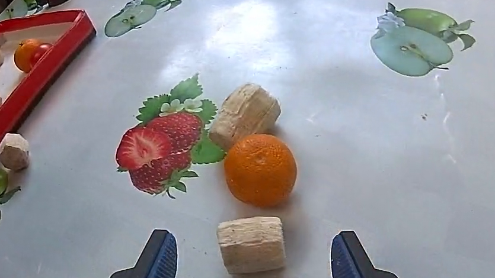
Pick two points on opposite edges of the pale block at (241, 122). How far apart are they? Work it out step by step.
True span ≈ 3.9 cm
Edge pixels: (222, 148), (266, 91)
Apparent span = √((266 − 222)² + (148 − 91)²) = 72 px
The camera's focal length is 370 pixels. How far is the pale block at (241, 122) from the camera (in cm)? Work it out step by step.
Distance from the camera = focal length × true span ÷ apparent span = 370 × 3.9 ÷ 72 = 20.0 cm
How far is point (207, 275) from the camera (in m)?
0.163
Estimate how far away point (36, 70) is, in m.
0.269
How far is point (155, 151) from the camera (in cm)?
21.8
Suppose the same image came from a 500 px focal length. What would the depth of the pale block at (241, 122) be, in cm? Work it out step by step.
Distance from the camera = focal length × true span ÷ apparent span = 500 × 3.9 ÷ 72 = 27.1 cm
